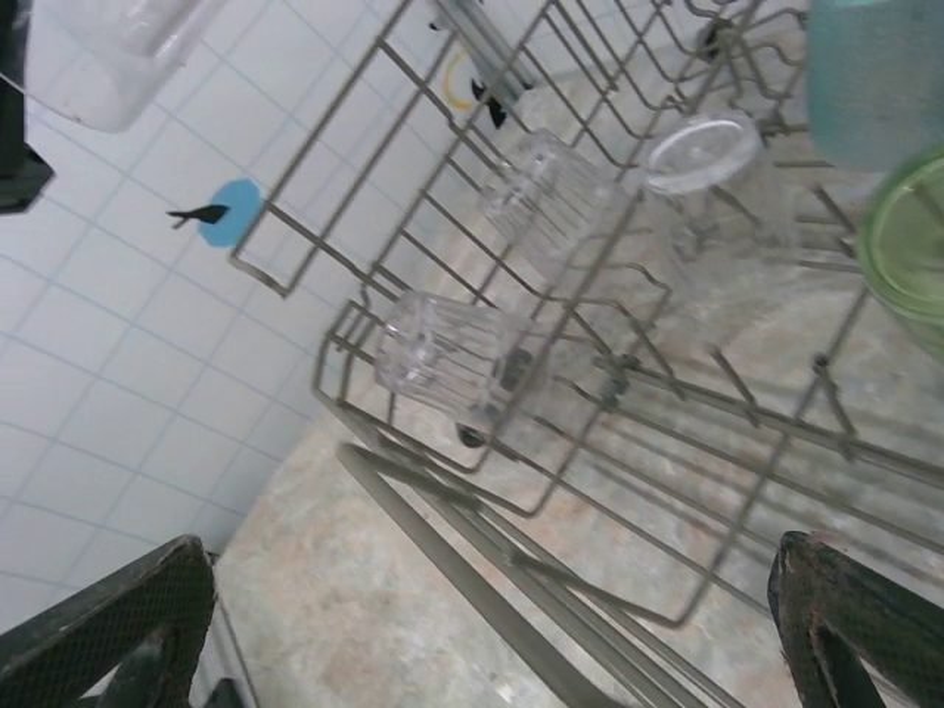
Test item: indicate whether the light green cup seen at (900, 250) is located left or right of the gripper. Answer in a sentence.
Relative to my fingers, the light green cup seen at (900, 250) is on my right.
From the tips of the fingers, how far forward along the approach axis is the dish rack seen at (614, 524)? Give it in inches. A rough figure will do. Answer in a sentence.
Looking down the gripper's axis, the fingertips are behind the dish rack seen at (614, 524) by 8 inches.
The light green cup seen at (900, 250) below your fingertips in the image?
No.
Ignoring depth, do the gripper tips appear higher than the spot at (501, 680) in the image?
Yes.
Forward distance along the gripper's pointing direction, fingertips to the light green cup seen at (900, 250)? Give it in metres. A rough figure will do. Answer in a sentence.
In the pointing direction, the distance still to close between the jaws and the light green cup seen at (900, 250) is 0.13 metres.
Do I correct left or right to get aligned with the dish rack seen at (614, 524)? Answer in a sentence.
The lateral correction needed for the dish rack seen at (614, 524) is to the right.
